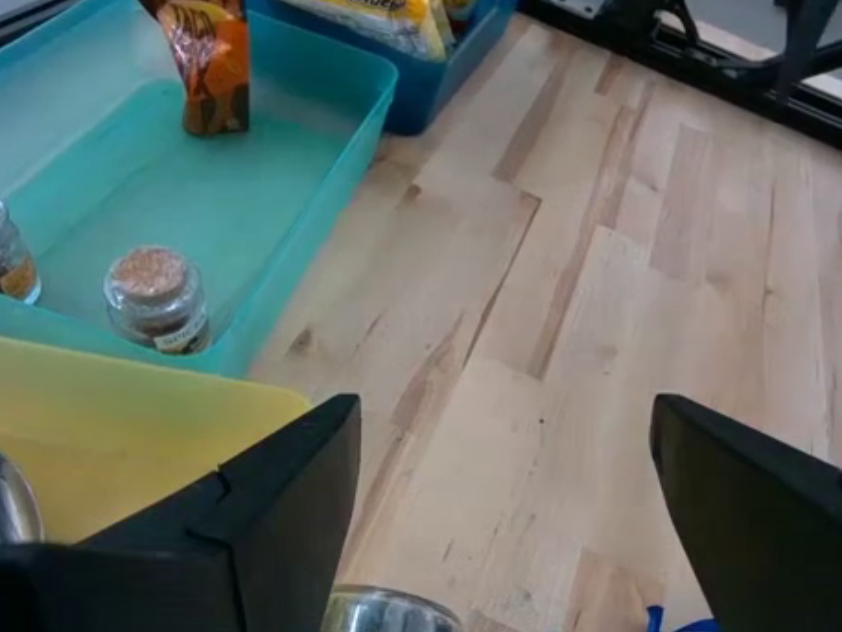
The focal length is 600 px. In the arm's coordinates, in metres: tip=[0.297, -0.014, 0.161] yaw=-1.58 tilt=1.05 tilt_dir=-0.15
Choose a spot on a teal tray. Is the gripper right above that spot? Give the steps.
Teal tray: at (48, 126)
Spot straight below the gripper: (399, 592)
Gap right in the image ≈ -0.227 m
Gap up in the image ≈ 0.264 m
Image right, in the arm's axes = (cos(yaw), sin(yaw)) = (cos(-1.58), sin(-1.58)) = (-0.009, -1.000)
Image up, in the arm's axes = (-sin(yaw), cos(yaw)) = (1.000, -0.009)
Move = gap right × image right + gap up × image up = -0.227 × (-0.009, -1.000) + 0.264 × (1.000, -0.009) = (0.266, 0.225) m
Goal = tip + move = (0.297, -0.014) + (0.266, 0.225) = (0.563, 0.211) m
Distance to move = √(0.266² + 0.225²) = 0.348 m
Lined up (within 0.02 m)? 0.348 ≥ 0.02, so no
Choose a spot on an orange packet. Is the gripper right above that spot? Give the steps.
Orange packet: at (190, 2)
Spot straight below the gripper: (399, 592)
Gap right in the image ≈ -0.149 m
Gap up in the image ≈ 0.307 m
Image right, in the arm's axes = (cos(yaw), sin(yaw)) = (cos(-1.58), sin(-1.58)) = (-0.009, -1.000)
Image up, in the arm's axes = (-sin(yaw), cos(yaw)) = (1.000, -0.009)
Move = gap right × image right + gap up × image up = -0.149 × (-0.009, -1.000) + 0.307 × (1.000, -0.009) = (0.308, 0.146) m
Goal = tip + move = (0.297, -0.014) + (0.308, 0.146) = (0.605, 0.132) m
Distance to move = √(0.308² + 0.146²) = 0.341 m
Lined up (within 0.02 m)? 0.341 ≥ 0.02, so no
